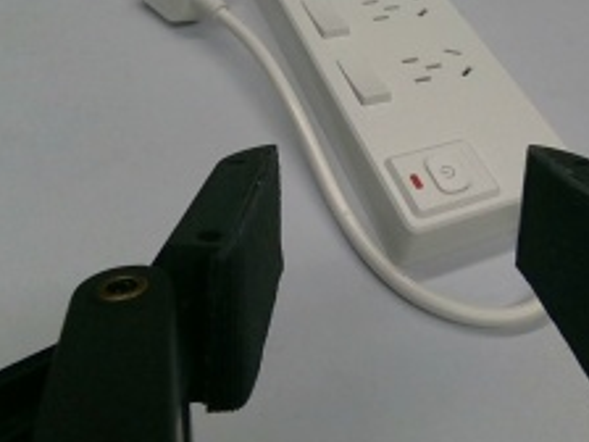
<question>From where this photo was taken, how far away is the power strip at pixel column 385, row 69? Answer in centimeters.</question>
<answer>24.7</answer>
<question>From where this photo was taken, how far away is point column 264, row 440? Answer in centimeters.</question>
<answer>18.5</answer>
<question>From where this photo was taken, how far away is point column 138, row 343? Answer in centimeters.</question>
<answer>6.7</answer>
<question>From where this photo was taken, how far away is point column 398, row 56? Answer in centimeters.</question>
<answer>25.3</answer>
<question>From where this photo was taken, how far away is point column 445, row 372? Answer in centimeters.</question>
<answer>19.9</answer>
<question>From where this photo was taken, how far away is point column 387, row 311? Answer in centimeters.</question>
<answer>21.0</answer>
